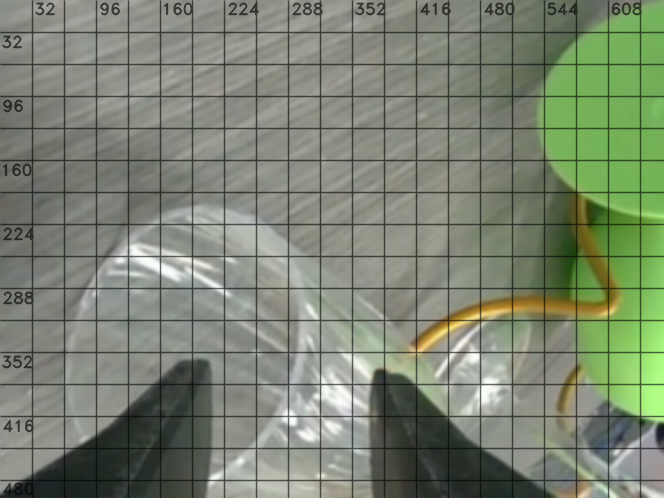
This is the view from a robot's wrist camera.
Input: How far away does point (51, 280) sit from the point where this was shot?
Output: 16.3 centimeters.
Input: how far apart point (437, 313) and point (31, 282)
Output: 16.6 centimeters.
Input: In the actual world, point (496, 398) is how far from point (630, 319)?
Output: 7.4 centimeters.
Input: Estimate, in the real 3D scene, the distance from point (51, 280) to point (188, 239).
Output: 3.4 centimeters.
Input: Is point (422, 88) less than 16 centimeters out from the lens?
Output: No.
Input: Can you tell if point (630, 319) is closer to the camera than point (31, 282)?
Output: No.
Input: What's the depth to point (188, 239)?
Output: 18.7 centimeters.
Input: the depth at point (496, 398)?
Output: 37.3 centimeters.
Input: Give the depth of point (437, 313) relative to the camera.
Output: 29.7 centimeters.
